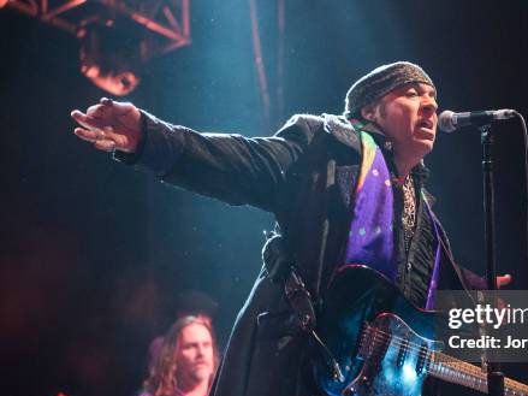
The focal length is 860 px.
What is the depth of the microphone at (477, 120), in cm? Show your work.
Opposite edges: (438, 118), (516, 116)
Physical span parallel to the image plane ≈ 29.5 cm
Apparent span = sqrt((516 - 438)^2 + (118 - 116)^2) = 78 px
Depth = focal length * physical span / apparent span = 860 * 29.5 / 78 = 325.3 cm
